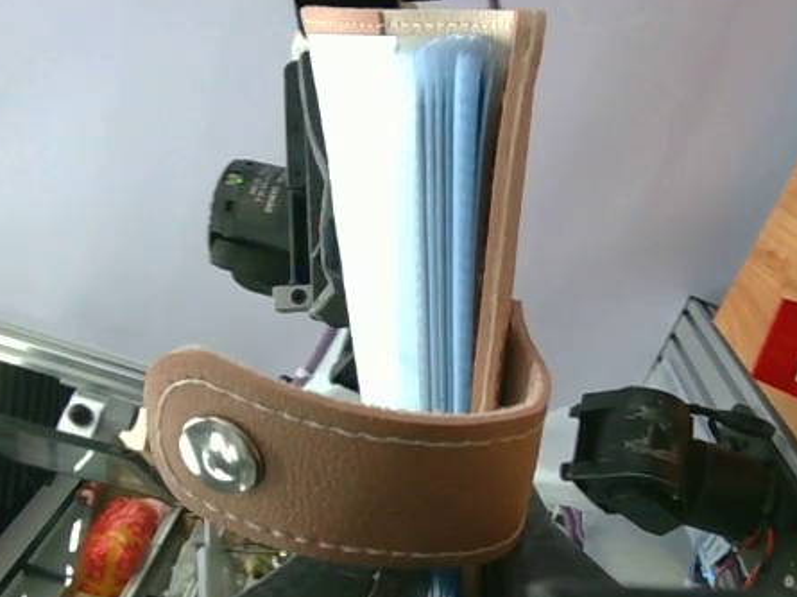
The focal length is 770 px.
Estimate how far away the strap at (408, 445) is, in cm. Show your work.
Physical size ≈ 4.4 cm
Edges: (163, 478), (541, 428)
Size in pixels = √((541 - 163)² + (478 - 428)²) = 381 px
Depth = focal length · physical size / size in pixels = 770 · 4.4 / 381 = 8.9 cm
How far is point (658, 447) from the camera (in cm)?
50.2
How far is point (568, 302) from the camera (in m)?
0.82
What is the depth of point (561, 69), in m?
0.71
